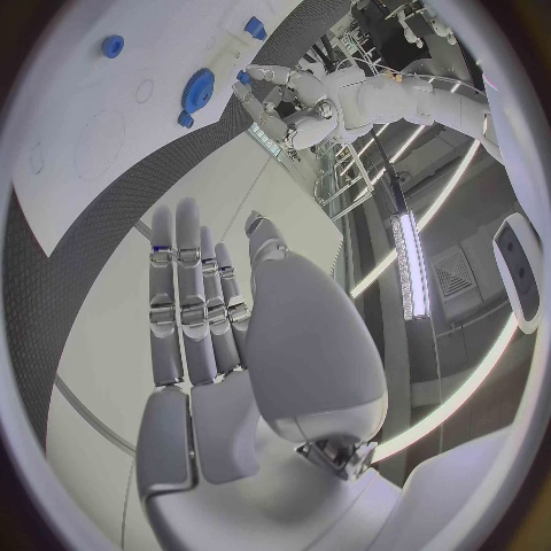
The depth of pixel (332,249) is 55.4in.
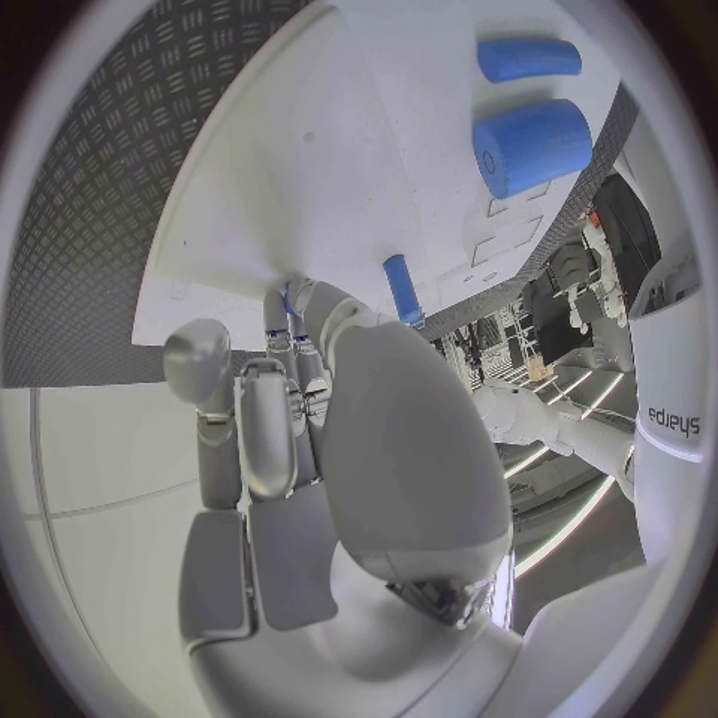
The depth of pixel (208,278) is 3.6in.
